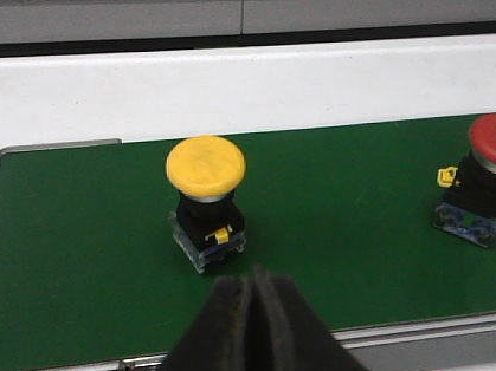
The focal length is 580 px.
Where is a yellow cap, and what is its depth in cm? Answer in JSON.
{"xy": [206, 163], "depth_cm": 27.4}
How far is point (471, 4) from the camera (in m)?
0.561
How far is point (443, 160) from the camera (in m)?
0.381
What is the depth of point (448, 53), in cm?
56.3
